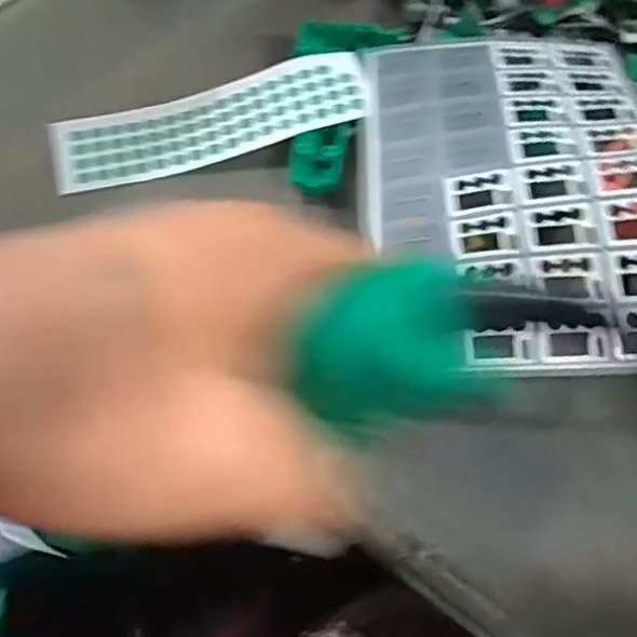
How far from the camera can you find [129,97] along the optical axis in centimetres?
50.2

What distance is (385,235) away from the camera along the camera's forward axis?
409mm

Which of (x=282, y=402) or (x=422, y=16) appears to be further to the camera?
(x=422, y=16)

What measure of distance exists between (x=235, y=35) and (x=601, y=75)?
0.947ft

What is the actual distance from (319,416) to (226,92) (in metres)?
0.406

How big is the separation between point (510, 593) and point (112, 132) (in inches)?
15.33

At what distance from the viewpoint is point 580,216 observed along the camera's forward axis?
380 mm

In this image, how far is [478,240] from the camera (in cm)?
41.6

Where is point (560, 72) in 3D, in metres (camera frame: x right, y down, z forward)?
(0.169, -0.171, 0.463)

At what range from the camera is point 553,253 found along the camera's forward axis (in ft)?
1.231

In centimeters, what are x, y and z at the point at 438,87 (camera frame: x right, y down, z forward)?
(8.3, -15.9, 45.8)

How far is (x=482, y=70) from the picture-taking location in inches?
18.24

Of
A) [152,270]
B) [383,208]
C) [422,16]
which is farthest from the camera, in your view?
[422,16]

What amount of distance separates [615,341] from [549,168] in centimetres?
11.3

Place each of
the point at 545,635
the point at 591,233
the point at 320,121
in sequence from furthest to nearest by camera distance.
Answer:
the point at 320,121
the point at 591,233
the point at 545,635

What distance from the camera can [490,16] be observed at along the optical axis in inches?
20.53

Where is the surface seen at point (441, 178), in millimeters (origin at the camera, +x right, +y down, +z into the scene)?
(77, -88, 418)

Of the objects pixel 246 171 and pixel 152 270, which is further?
pixel 246 171

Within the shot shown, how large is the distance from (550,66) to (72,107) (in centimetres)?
34.5

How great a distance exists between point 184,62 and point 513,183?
28.5 centimetres

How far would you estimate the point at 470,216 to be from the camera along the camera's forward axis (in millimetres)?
398

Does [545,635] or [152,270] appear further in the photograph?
[545,635]

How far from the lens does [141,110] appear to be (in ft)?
1.607
